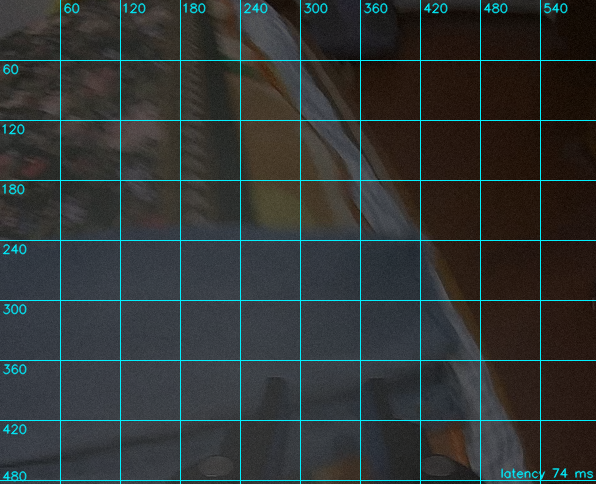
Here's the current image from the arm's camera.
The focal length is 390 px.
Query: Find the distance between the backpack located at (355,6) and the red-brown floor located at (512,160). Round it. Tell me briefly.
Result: ~0.79 m
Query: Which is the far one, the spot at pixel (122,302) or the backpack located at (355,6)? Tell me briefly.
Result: The backpack located at (355,6).
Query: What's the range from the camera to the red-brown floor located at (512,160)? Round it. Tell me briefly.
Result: Around 1.08 m.
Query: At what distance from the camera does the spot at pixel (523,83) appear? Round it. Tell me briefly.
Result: I'd say 1.31 m.
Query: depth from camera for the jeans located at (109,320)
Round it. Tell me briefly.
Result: That's 0.21 m.
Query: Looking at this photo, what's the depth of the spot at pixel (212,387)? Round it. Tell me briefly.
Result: Roughly 0.19 m.
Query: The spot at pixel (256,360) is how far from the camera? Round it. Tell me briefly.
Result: 0.20 m or so.
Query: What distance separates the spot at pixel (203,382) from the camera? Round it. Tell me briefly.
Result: About 0.19 m from the camera.
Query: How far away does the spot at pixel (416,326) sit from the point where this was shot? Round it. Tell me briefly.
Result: I'd estimate 0.21 m.
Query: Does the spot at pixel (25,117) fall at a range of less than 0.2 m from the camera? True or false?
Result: False.
